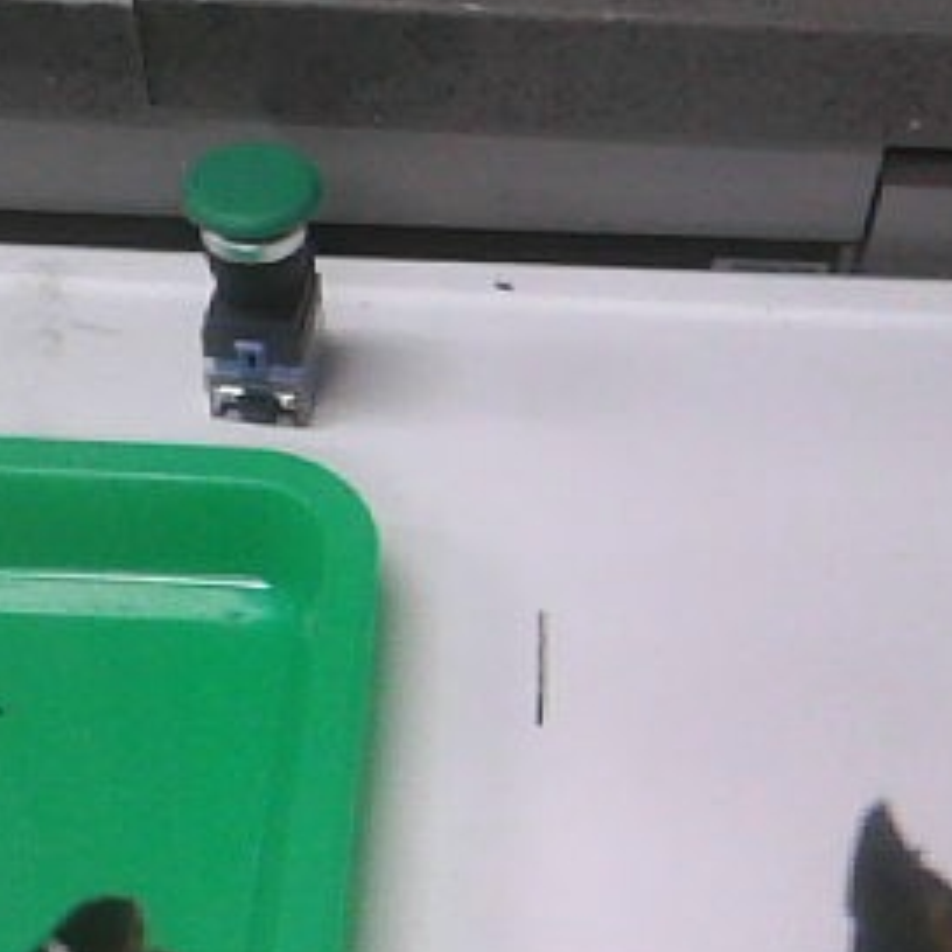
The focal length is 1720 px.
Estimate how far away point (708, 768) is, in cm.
43.3
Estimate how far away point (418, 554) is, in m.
0.478
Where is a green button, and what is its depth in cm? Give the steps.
Pixel: (250, 194)
Opposite edges: (187, 192), (320, 192)
Span in the image = 320 − 187 = 133 px
True span ≈ 3.6 cm
Distance from the camera = focal length × true span ÷ span in the image = 1720 × 3.6 ÷ 133 = 46.6 cm
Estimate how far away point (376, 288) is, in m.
0.555
